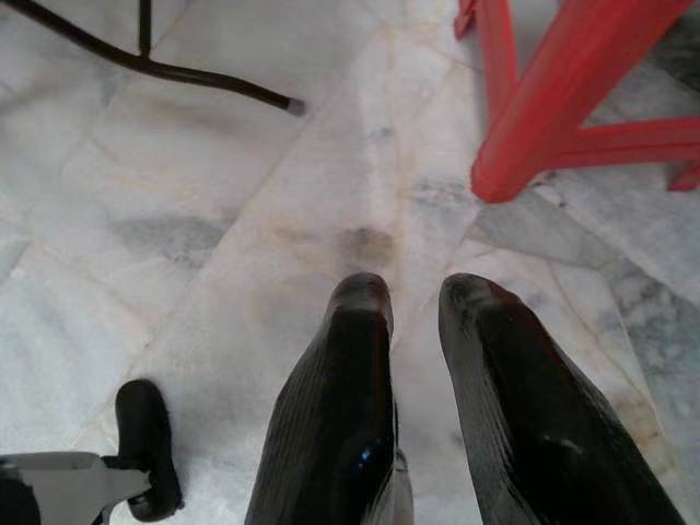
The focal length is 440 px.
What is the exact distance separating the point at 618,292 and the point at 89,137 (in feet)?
2.997

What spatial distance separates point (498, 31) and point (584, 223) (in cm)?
31.8

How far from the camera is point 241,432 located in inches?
25.40

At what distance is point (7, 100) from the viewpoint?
0.815 meters

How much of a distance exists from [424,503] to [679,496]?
13.88 inches

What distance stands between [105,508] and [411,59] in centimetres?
76.8

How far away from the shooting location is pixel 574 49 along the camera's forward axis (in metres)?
0.406

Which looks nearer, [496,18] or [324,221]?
[496,18]

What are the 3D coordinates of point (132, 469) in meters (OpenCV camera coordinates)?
(-0.284, 0.273, 0.569)

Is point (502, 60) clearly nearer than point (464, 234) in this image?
Yes

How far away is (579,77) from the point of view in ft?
1.385

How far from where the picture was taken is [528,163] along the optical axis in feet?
1.894

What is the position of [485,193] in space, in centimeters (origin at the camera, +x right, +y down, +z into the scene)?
(20.4, -10.0, 68.1)

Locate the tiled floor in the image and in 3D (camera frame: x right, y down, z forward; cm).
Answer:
(220, 220), at (-21.4, -6.2, 71.7)

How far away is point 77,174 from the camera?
757 millimetres

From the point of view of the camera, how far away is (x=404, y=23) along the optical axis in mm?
779

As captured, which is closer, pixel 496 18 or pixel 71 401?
pixel 496 18

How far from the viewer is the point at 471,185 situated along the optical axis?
2.313 feet
